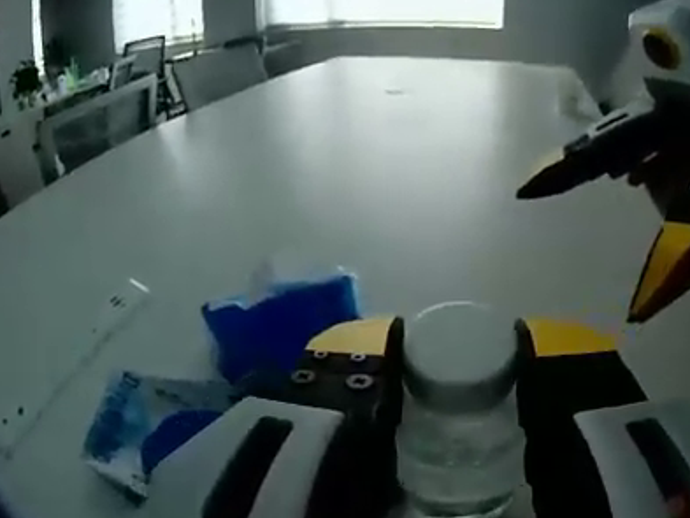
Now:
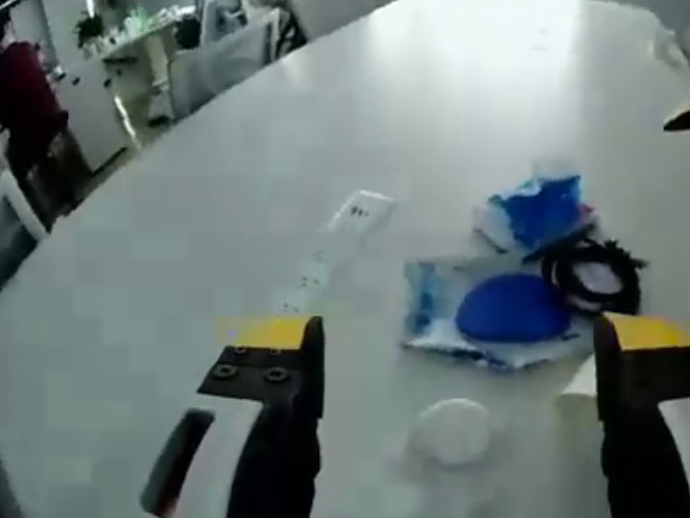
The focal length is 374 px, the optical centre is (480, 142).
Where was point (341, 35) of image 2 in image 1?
[219, 106]
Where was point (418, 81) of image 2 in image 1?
[257, 155]
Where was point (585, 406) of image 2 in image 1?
out of view
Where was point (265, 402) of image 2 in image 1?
on the gripper
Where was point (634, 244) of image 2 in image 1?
hidden
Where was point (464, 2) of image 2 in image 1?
[359, 71]
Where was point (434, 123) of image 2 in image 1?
[243, 205]
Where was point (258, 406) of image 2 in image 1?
on the gripper
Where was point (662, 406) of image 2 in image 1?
on the gripper
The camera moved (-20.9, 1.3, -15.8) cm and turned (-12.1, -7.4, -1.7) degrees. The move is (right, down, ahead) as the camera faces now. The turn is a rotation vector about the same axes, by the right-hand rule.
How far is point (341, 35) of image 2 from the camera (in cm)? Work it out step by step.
Same point in image 1: (219, 106)
Lens distortion: too large to triangulate
Depth by eye: about 118.9 cm
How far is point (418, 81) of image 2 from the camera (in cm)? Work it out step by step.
Same point in image 1: (257, 155)
Lens distortion: too large to triangulate
Depth by eye: about 84.1 cm
